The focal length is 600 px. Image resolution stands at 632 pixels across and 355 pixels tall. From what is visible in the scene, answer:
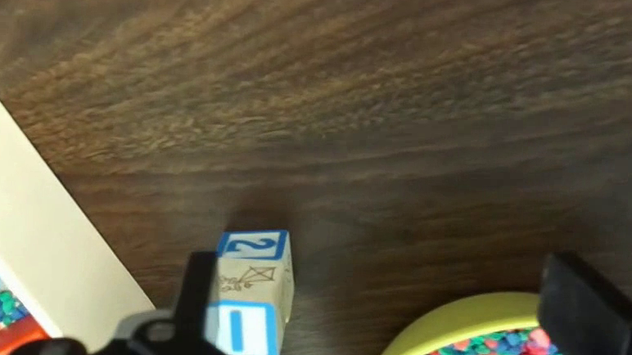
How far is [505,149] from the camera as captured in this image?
0.826 feet

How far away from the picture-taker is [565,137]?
24.9 cm

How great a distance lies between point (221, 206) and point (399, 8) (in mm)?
111

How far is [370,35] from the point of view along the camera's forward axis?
9.36 inches

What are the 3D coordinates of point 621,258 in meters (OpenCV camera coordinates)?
(0.130, 0.035, 0.267)

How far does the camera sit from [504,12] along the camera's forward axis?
23.3 centimetres

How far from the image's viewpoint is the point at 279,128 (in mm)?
251

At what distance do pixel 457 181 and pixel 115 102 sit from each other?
147 millimetres

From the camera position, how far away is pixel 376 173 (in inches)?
10.12

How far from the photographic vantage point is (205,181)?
26.1 centimetres

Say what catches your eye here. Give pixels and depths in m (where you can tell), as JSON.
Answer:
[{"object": "wooden box", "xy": [52, 222], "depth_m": 0.244}, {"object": "yellow bowl", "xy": [457, 316]}]

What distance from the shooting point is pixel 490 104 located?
9.66 inches

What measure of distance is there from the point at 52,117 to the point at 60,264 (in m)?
0.07

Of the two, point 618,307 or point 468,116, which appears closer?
point 618,307

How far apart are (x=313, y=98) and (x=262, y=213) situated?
56 millimetres

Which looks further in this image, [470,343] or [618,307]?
[470,343]

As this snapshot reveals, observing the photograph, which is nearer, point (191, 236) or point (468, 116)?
point (468, 116)

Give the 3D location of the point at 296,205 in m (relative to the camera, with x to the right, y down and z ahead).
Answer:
(-0.009, 0.013, 0.263)
